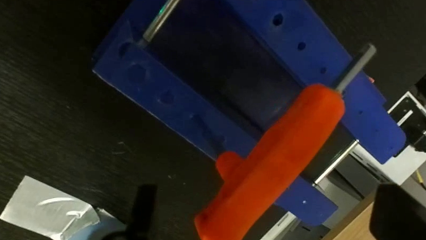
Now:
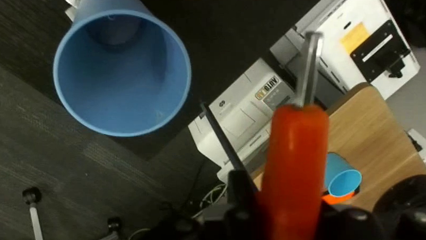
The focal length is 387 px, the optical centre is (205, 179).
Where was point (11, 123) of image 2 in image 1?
hidden
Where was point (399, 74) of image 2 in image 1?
[425, 149]
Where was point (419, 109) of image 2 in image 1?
out of view
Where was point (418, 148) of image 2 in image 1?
out of view
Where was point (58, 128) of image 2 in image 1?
hidden
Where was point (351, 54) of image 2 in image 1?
hidden
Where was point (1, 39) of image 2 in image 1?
out of view
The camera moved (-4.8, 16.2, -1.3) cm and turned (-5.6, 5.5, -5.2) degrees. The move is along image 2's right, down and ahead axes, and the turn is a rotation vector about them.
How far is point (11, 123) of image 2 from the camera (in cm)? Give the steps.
Same point in image 1: hidden, so can't triangulate
Estimated depth ≈ 139.3 cm
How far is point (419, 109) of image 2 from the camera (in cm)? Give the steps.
Same point in image 1: out of view, so can't triangulate
Estimated depth ≈ 134.6 cm
